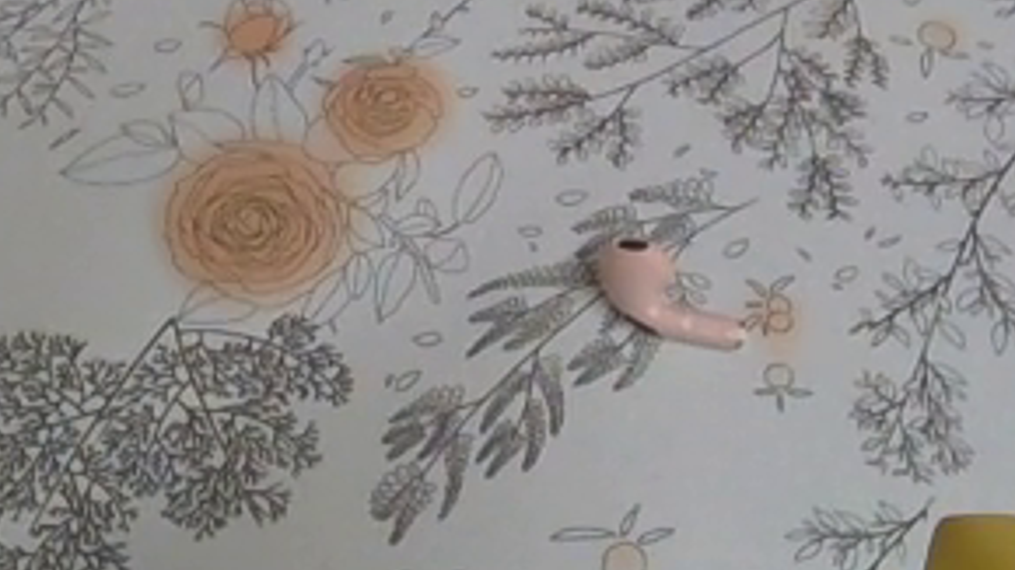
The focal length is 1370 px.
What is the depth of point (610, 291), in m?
0.281
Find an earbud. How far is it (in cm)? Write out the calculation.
Location: (631, 267)
Edges: (604, 245), (708, 344)
Apparent size = √((708 - 604)² + (344 - 245)²) = 144 px
Actual size ≈ 2.9 cm
Distance from the camera = focal length · actual size / apparent size = 1370 · 2.9 / 144 = 27.6 cm
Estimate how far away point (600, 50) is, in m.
0.329
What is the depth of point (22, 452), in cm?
25.9
